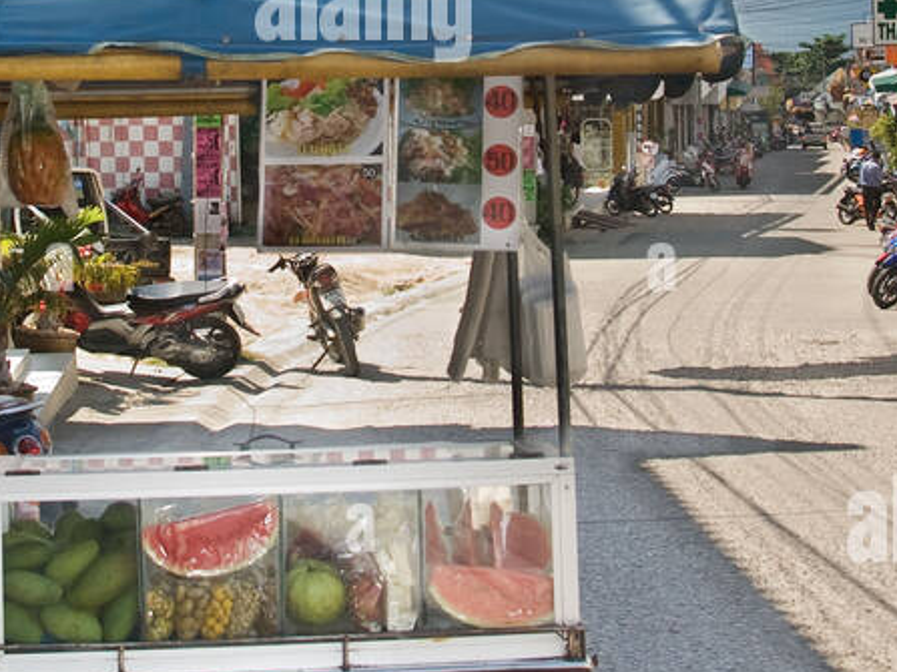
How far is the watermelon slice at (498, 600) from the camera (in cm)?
430.5
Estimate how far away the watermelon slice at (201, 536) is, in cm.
431.2
